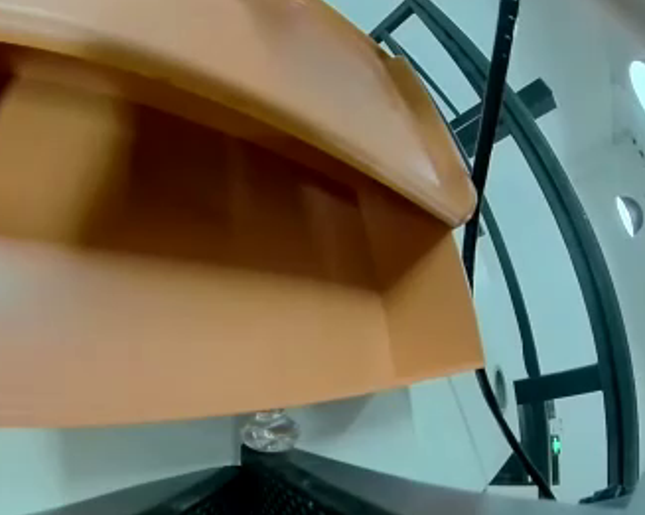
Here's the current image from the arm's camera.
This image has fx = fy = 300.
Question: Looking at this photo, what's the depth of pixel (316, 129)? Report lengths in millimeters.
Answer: 92 mm or so.

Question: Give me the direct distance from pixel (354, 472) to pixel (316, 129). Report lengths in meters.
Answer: roughly 0.103 m

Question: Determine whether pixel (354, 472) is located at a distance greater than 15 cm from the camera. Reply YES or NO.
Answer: NO

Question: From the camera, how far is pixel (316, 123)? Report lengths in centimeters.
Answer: 9.1 cm, roughly.

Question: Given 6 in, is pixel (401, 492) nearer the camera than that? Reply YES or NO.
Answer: YES

